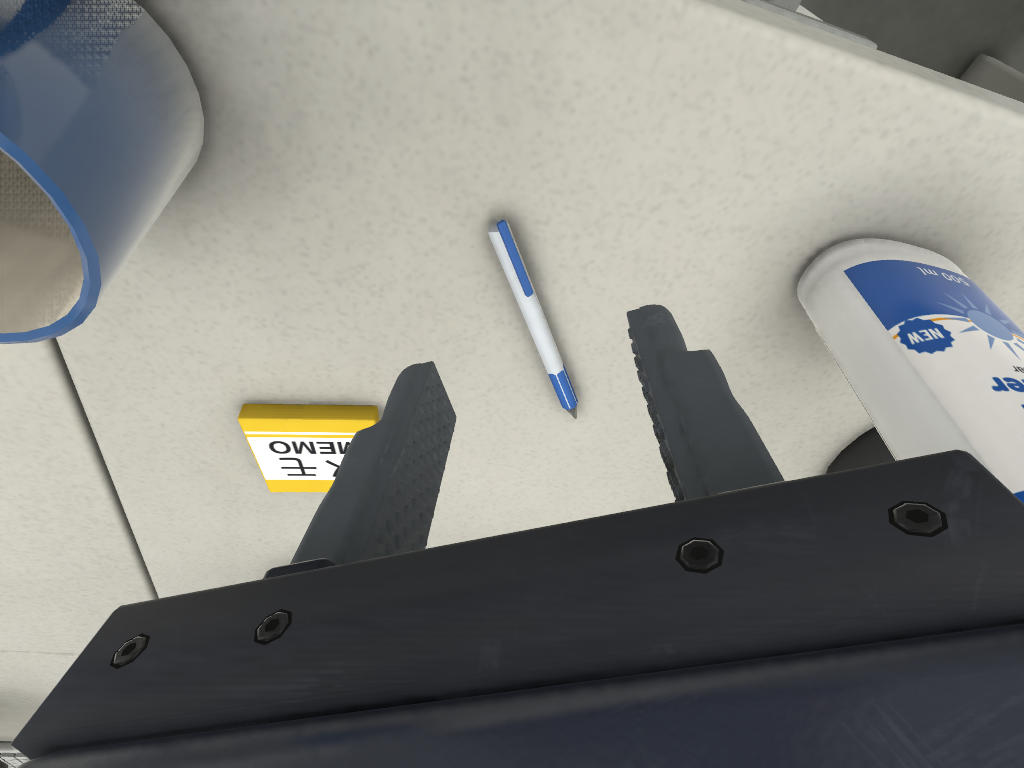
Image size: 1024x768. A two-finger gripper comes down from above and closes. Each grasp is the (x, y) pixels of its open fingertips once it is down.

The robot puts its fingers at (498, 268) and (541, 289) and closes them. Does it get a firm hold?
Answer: No

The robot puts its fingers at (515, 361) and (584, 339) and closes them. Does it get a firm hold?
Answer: Yes

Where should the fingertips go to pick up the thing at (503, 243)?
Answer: [[510, 338], [571, 321]]

